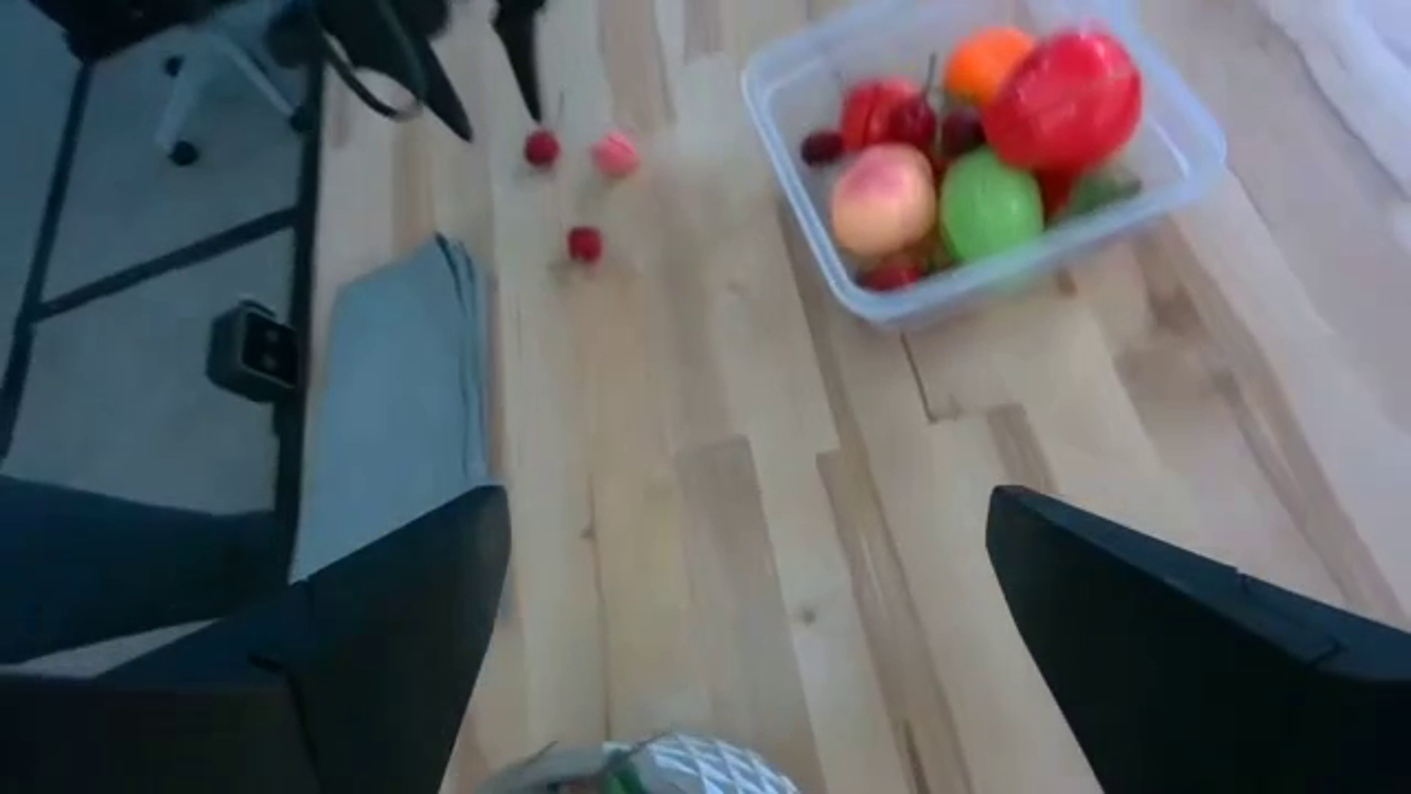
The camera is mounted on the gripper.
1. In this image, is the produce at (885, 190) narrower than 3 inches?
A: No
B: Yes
B
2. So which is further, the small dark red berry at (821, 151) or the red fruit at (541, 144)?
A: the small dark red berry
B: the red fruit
B
